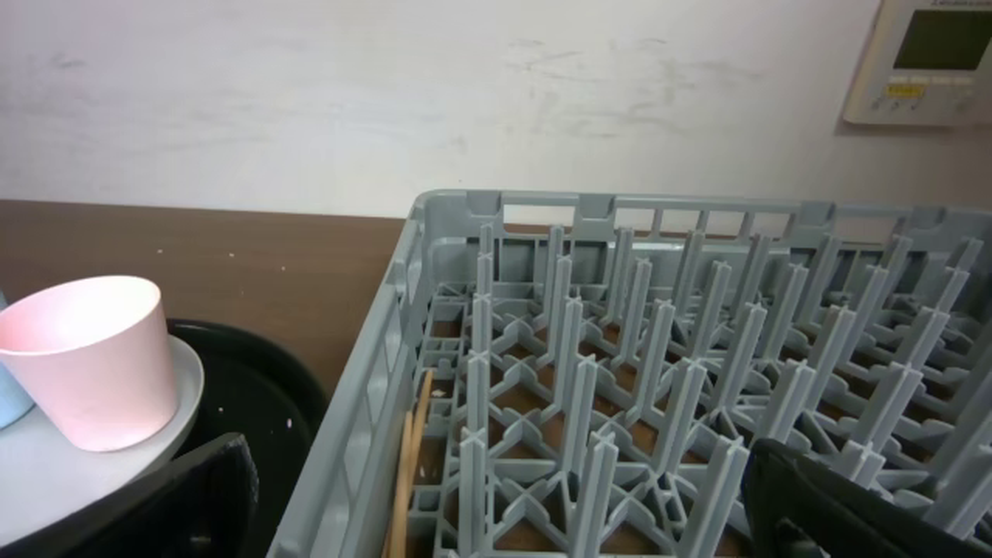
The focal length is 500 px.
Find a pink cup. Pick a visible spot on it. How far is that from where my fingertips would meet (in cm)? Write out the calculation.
Where the fingertips would meet: at (490, 461), depth ≈ 9.5 cm
Pink cup: at (115, 402), depth ≈ 27.5 cm
Ahead = object depth - fingertip depth = 27.5 - 9.5 = 18.0 cm
Right of the fingertips ≈ -20.8 cm
Down from the fingertips ≈ 3.4 cm
Straight-line distance = √(ahead² + right² + down²) = √(18.0² + (-20.8)² + 3.4²) = 27.7 cm
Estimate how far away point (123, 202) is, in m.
0.65
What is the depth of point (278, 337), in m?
0.41
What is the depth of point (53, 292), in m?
0.29
